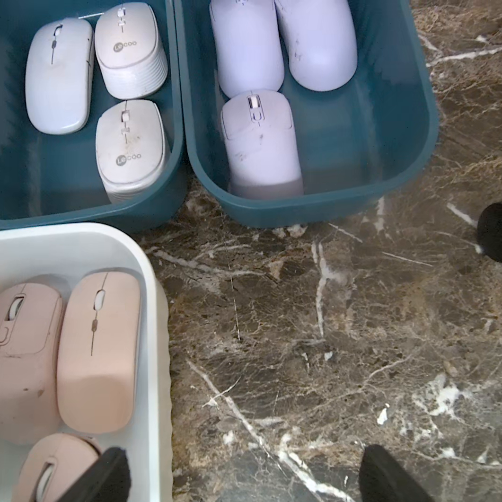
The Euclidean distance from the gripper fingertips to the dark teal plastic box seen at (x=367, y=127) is 11 in.
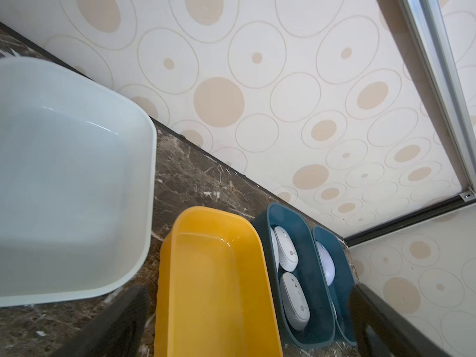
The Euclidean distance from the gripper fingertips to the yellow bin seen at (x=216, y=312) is 10 in.
